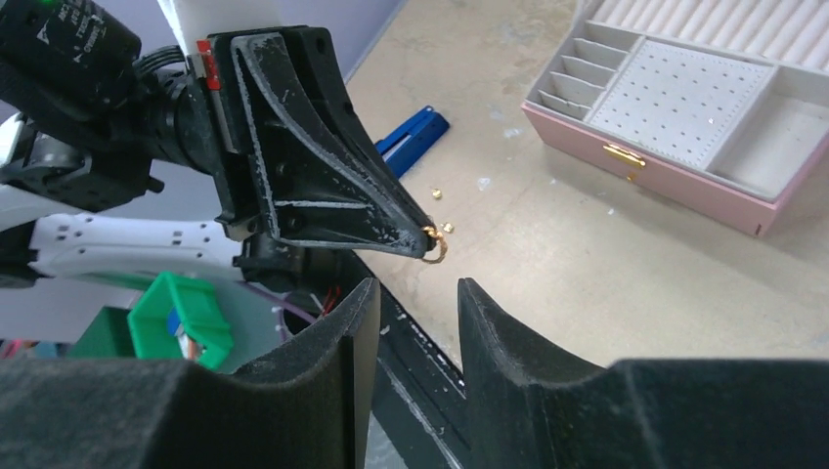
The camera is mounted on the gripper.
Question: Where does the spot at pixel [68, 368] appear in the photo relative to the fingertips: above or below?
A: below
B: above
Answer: A

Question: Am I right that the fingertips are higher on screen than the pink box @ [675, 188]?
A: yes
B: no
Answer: B

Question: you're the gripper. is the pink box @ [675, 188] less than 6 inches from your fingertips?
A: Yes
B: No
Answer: B

